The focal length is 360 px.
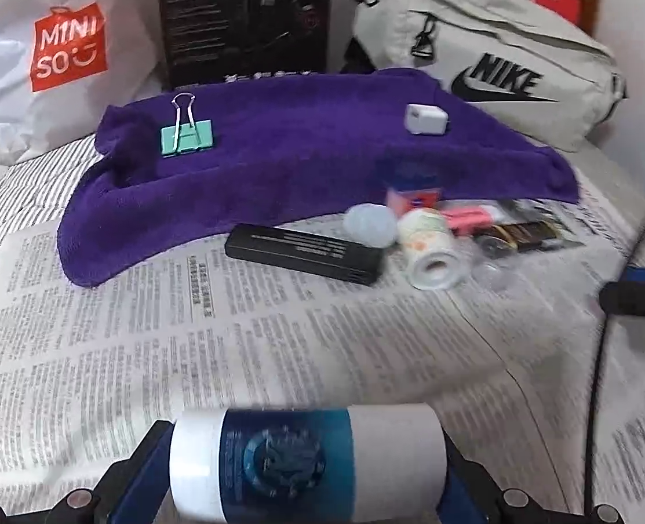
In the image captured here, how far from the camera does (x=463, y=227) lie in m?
0.21

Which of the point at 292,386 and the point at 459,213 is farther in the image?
the point at 459,213

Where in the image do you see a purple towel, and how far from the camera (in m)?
[302, 160], 0.192 m

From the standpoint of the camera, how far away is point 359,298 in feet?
0.55

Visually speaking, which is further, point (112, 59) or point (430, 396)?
point (112, 59)

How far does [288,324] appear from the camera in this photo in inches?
6.02

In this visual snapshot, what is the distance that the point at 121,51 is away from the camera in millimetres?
296

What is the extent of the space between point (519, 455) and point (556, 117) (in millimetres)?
448

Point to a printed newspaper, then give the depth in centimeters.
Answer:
(197, 345), 14.1 centimeters

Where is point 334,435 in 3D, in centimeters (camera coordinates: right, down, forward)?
(0.4, 4.4, 8.3)

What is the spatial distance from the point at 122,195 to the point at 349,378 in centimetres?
14.5

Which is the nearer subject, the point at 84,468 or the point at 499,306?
the point at 84,468

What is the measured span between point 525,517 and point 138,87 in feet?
1.59

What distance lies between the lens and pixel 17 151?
29.6 centimetres

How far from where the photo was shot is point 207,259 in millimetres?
184

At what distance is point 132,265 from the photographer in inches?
7.01

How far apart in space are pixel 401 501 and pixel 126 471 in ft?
0.24

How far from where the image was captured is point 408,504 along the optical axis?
0.254ft

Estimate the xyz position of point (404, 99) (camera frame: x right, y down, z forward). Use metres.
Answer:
(0.095, -0.192, 0.377)
